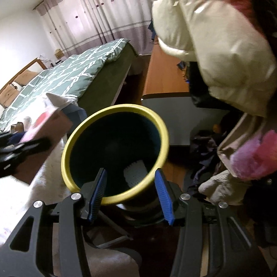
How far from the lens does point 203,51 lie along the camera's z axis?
9.2cm

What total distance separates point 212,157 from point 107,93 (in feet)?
3.094

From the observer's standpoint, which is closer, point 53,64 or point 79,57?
point 79,57

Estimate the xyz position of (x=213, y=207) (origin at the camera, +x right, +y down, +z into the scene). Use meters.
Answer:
(0.051, 0.046, 0.068)

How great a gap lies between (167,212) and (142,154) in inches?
13.47

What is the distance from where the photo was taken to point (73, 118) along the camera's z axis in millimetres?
532

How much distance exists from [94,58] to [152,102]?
1.108 m

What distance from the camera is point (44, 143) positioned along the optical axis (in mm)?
138

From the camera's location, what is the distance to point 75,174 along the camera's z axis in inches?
10.08

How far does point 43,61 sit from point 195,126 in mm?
3397

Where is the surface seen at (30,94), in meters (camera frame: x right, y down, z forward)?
(-1.543, -0.641, 1.330)

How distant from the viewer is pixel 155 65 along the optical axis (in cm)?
69.2

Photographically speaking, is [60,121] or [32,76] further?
[32,76]

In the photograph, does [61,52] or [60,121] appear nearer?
[60,121]

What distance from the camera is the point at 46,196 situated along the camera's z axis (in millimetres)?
171

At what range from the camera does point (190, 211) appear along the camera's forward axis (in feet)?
0.201

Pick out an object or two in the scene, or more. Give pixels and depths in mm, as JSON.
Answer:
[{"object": "carton", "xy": [46, 121], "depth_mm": 138}]

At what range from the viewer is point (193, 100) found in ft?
1.040
